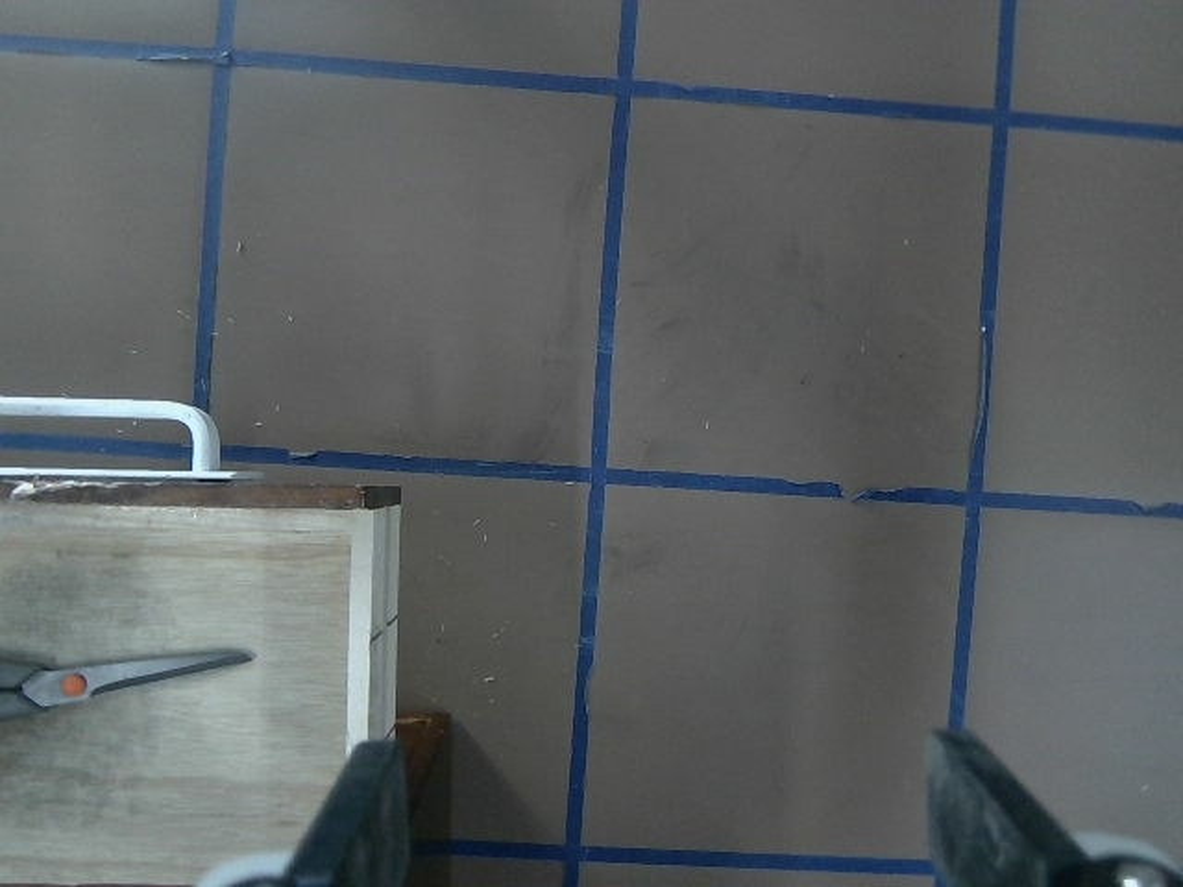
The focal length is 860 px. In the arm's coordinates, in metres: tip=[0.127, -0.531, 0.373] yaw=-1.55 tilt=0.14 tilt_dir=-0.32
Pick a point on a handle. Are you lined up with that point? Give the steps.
Handle: at (80, 407)
Spot straight below the gripper: (593, 556)
Error right in the image ≈ -0.229 m
Error up in the image ≈ 0.086 m
Image right, in the arm's axes = (cos(yaw), sin(yaw)) = (cos(-1.55), sin(-1.55)) = (0.021, -1.000)
Image up, in the arm's axes = (-sin(yaw), cos(yaw)) = (1.000, 0.021)
Move = error right · image right + error up · image up = -0.229 · (0.021, -1.000) + 0.086 · (1.000, 0.021) = (0.081, 0.231) m
Goal = tip + move = (0.127, -0.531) + (0.081, 0.231) = (0.208, -0.300) m
Distance to move = √(0.081² + 0.231²) = 0.245 m
Lined up (within 0.02 m)? 0.245 ≥ 0.02, so no
